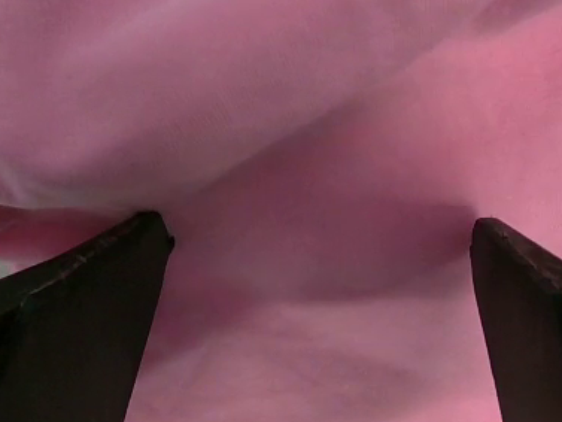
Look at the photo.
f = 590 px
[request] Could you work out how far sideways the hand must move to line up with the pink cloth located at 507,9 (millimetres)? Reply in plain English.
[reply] The TCP must translate sideways to align with the pink cloth located at 507,9, by 44 millimetres to the right.
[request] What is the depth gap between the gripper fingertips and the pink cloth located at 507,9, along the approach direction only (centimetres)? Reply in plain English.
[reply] The gripper's remaining advance to be level with the pink cloth located at 507,9 is 2.9 centimetres.
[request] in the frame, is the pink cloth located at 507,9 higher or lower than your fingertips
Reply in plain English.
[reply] In the frame, the pink cloth located at 507,9 appears higher than the fingertips.
